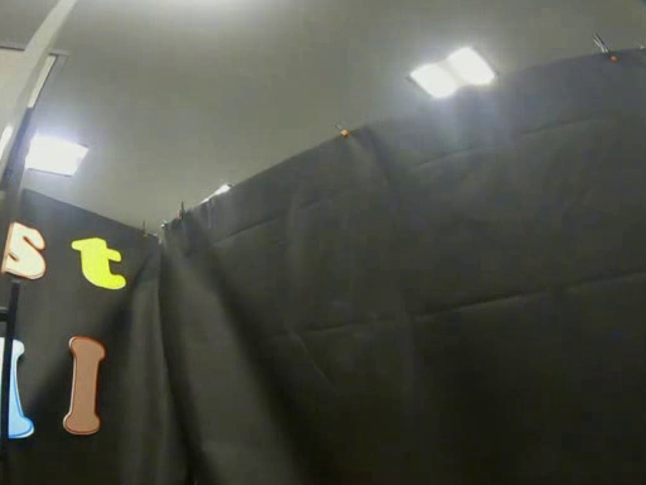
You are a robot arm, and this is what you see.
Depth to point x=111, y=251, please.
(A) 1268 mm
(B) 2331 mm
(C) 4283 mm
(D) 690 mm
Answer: (A) 1268 mm
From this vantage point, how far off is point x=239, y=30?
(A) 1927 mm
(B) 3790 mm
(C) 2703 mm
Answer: (A) 1927 mm
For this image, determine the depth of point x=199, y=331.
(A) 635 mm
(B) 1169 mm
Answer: (B) 1169 mm
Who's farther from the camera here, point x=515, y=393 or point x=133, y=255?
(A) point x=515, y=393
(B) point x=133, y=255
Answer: (B) point x=133, y=255
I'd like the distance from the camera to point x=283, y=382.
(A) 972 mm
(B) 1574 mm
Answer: (A) 972 mm
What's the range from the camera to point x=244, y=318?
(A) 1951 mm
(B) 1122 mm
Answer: (B) 1122 mm
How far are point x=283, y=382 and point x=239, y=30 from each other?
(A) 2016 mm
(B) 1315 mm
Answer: (A) 2016 mm
